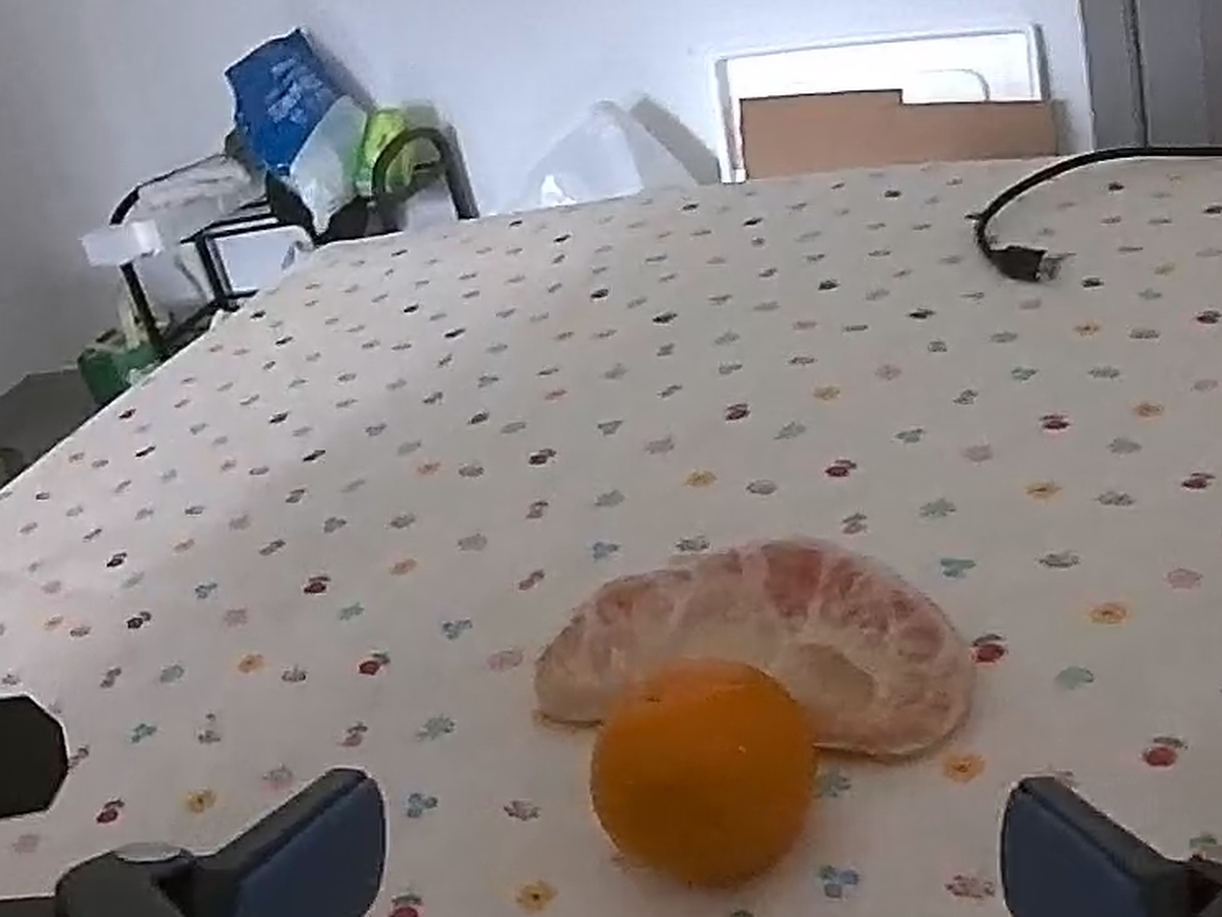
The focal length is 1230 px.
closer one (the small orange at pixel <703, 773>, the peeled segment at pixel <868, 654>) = The small orange.
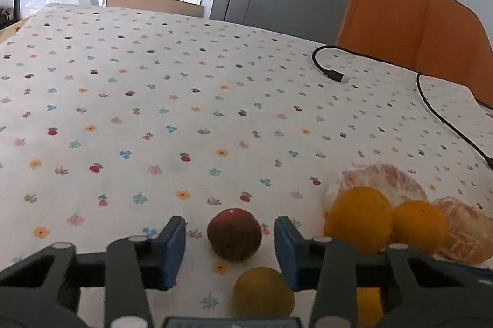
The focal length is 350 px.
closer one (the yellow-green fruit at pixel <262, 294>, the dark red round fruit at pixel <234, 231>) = The yellow-green fruit.
